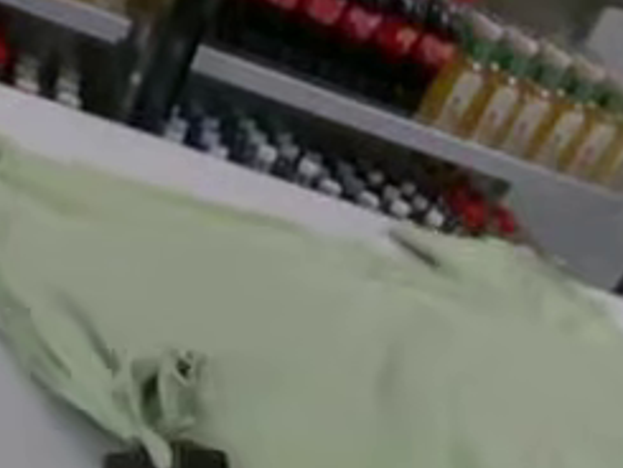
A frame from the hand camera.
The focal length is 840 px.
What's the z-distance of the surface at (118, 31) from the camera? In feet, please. 4.1 feet
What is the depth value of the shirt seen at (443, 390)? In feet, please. 1.5 feet
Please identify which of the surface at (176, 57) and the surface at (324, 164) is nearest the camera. the surface at (176, 57)
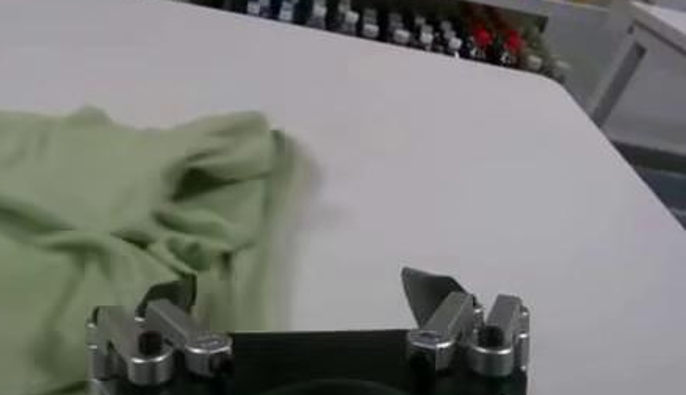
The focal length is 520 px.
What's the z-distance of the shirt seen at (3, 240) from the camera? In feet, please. 0.8 feet
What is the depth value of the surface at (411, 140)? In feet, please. 1.4 feet
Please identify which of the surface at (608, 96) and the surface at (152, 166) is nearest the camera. the surface at (152, 166)
